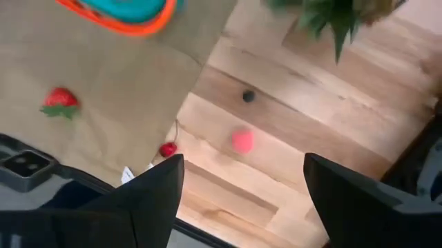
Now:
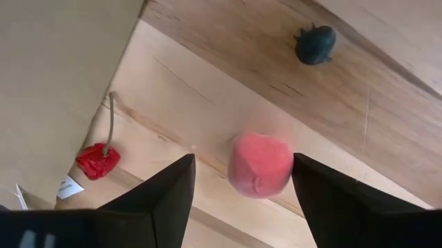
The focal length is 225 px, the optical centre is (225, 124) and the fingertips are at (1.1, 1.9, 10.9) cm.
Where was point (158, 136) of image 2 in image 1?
[194, 137]
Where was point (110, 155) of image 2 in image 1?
[174, 146]
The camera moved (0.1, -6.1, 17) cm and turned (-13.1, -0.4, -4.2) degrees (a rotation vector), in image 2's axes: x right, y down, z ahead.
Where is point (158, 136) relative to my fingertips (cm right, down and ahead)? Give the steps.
Match in image 1: (194, 137)
Lens distortion: small
With the camera's turn undone = (194, 137) rotated by (13.1, 0.4, 4.2) degrees = (196, 83)
Disparity in y = 83 − 136 = -53 px
Pixels from centre = 83 − 124 = -41 px
Depth = (focal length × move down − pixels from centre × move ahead) ÷ disparity = (225 × (-6.1) − (-41) × 17) ÷ (-53) = (-1372.5 − (-697)) ÷ (-53) = -675.5 ÷ (-53) = 12.7 cm
Right of the camera = (x − centre x) × depth ÷ focal length = (158 − 225) × 12.7 ÷ 225 = -3.8 cm
Down from the camera = (y − centre y) × depth ÷ focal length = (136 − 124) × 12.7 ÷ 225 = 0.7 cm
Offset = (right, down, depth) − fingertips = (-3.8, 0.7, 12.7) − (1.1, 1.9, 10.9) = (-4.9, -1.2, 1.8) cm
Would closing now pinch that exact spot? no
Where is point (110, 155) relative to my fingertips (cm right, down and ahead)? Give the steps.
Match in image 1: (174, 146)
Lens distortion: small
With the camera's turn undone = (174, 146) rotated by (13.1, 0.4, 4.2) degrees = (176, 91)
Disparity in x = 176 − 110 = 66 px
Pixels from centre = 176 − 225 = -49 px
Depth = (focal length × move right − pixels from centre × move ahead) ÷ disparity = (225 × 0.1 − (-49) × 17) ÷ 66 = (22.5 − (-833)) ÷ 66 = 855.5 ÷ 66 = 13.0 cm
Right of the camera = (x − centre x) × depth ÷ focal length = (110 − 225) × 13.0 ÷ 225 = -6.6 cm
Down from the camera = (y − centre y) × depth ÷ focal length = (155 − 124) × 13.0 ÷ 225 = 1.8 cm
Offset = (right, down, depth) − fingertips = (-6.6, 1.8, 13.0) − (1.1, 1.9, 10.9) = (-7.7, -0.1, 2.1) cm
Would closing now pinch that exact spot? no
